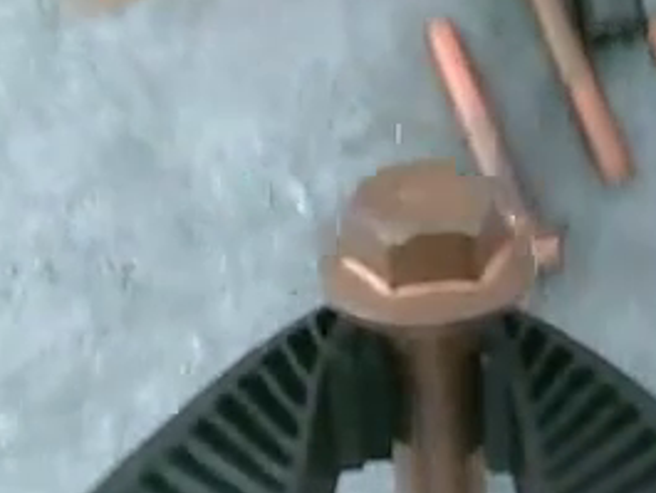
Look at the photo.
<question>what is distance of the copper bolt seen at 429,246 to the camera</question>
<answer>11.4 centimeters.</answer>
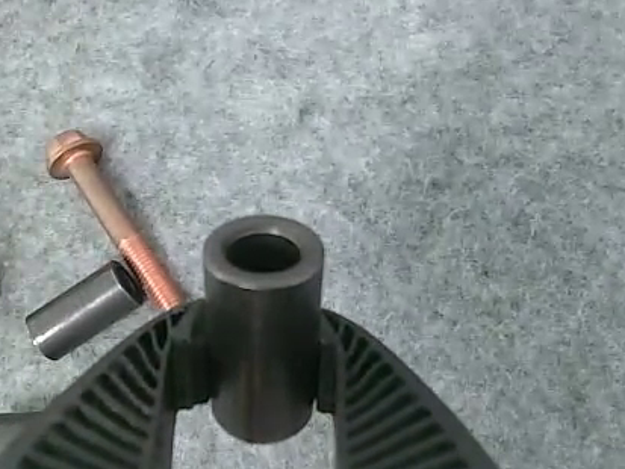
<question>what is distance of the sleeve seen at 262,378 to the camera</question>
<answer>11.8 centimeters.</answer>
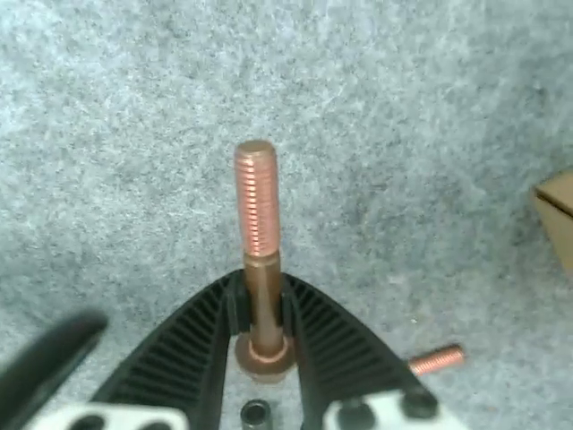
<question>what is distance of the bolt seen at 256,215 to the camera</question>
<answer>10.0 centimeters.</answer>
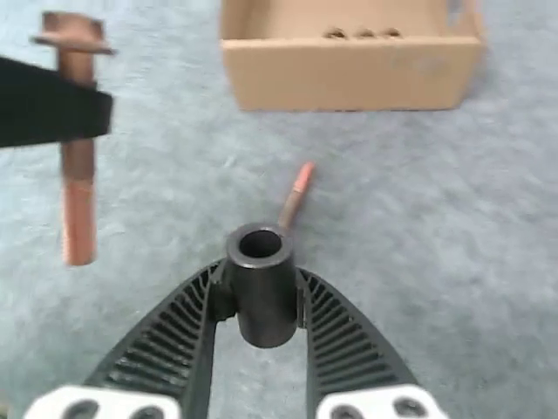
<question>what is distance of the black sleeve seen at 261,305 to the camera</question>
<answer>10.1 centimeters.</answer>
